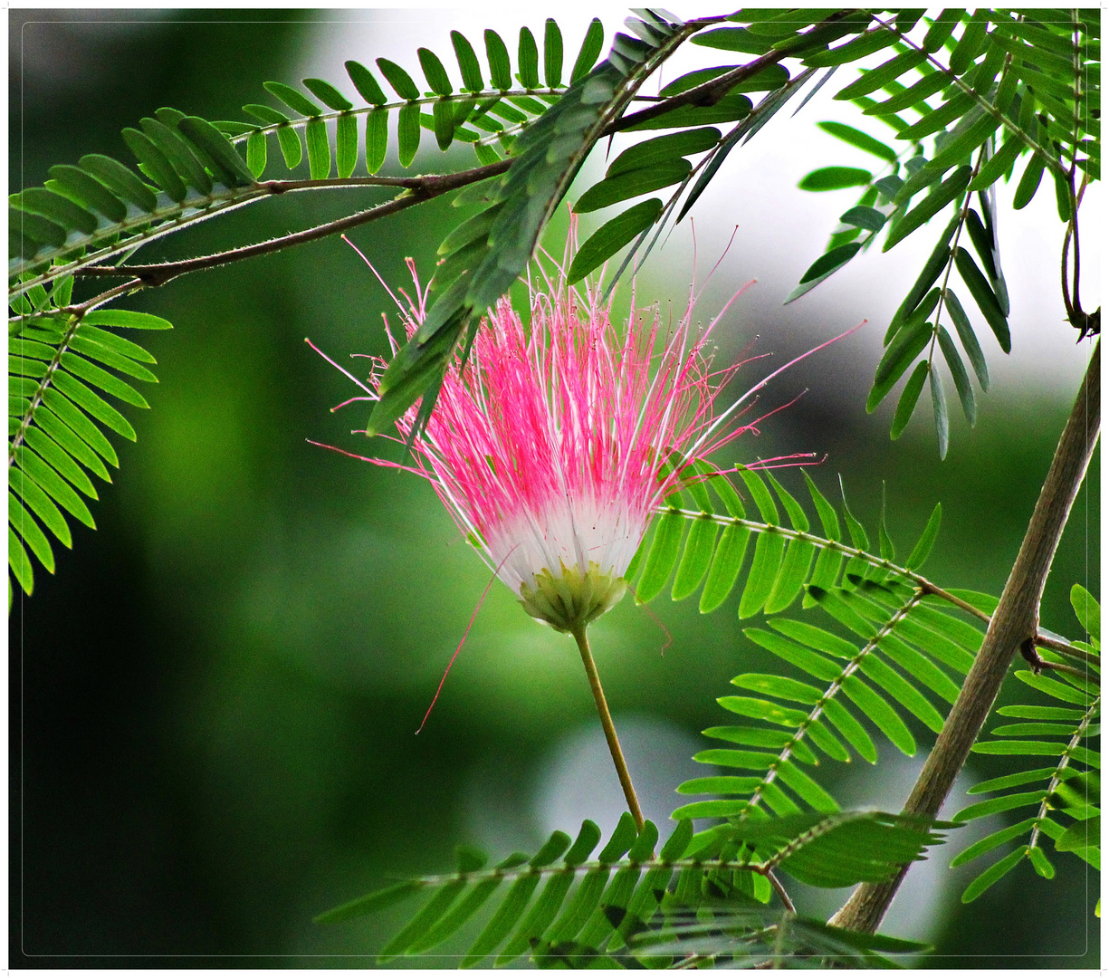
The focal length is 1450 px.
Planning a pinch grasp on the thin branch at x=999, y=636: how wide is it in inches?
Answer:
0.2 inches
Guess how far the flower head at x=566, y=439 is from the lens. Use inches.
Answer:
8.1 inches
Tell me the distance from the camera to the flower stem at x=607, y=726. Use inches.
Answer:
7.3 inches
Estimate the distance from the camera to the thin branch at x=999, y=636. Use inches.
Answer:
8.1 inches
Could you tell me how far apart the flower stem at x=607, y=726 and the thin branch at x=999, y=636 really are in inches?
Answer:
2.4 inches
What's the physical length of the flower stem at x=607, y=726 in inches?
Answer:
1.1 inches
